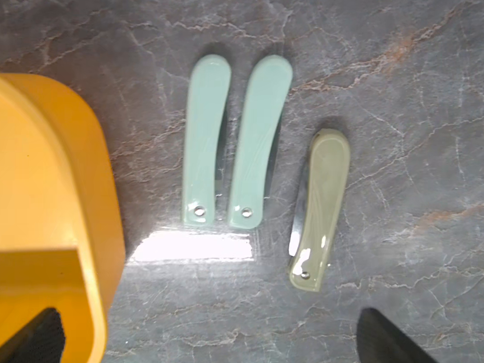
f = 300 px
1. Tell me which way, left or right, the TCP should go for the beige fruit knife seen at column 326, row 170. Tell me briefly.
Confirmed: right.
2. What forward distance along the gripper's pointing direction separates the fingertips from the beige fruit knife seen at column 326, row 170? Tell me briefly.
9 centimeters in the pointing direction.
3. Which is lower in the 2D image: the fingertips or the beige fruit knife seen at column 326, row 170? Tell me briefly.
The fingertips are lower in the 2D image.
